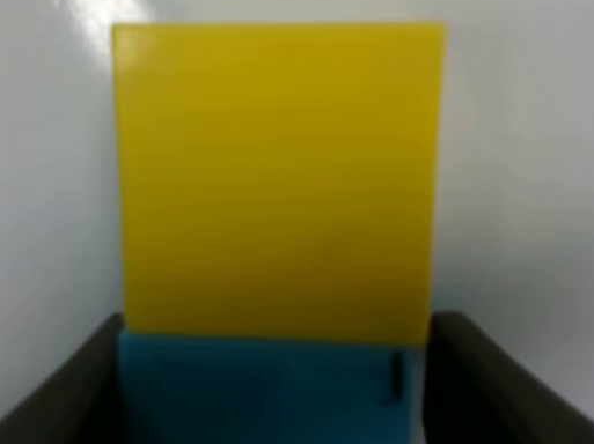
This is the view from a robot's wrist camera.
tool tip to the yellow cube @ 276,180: 3.9 cm
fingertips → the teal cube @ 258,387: 2.1 cm
